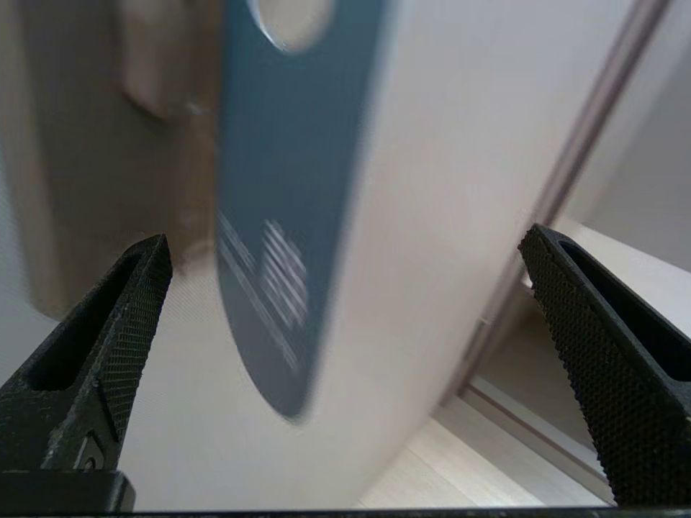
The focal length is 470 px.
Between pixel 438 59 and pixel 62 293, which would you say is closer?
pixel 62 293

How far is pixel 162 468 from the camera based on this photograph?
31.9 cm

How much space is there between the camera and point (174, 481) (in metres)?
0.340

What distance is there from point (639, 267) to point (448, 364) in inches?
24.20

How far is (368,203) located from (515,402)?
1008 mm

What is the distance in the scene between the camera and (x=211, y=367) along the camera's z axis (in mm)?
312

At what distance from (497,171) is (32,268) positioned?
22.44 inches

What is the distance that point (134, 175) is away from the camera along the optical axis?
0.195m

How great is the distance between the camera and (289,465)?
0.524 meters

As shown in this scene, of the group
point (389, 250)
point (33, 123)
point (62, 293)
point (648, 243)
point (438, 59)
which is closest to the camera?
point (33, 123)

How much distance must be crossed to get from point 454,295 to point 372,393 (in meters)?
0.216

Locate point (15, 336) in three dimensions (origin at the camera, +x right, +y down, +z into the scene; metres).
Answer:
(-0.142, 0.033, 0.189)

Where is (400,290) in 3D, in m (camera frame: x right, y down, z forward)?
(0.062, 0.037, 0.551)

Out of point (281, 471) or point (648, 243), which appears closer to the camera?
point (281, 471)

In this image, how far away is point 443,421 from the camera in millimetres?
1183

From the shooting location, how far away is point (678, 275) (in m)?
1.274

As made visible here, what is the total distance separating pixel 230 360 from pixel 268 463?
20.1 centimetres

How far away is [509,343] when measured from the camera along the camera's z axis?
1.371m

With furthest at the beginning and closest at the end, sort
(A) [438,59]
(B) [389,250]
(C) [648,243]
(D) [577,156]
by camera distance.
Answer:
(C) [648,243], (D) [577,156], (B) [389,250], (A) [438,59]

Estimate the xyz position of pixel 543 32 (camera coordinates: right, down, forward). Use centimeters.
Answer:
(21.1, -24.3, 52.2)

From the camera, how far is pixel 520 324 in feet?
4.724

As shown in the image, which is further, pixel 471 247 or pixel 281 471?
pixel 471 247

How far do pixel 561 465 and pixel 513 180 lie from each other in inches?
30.67
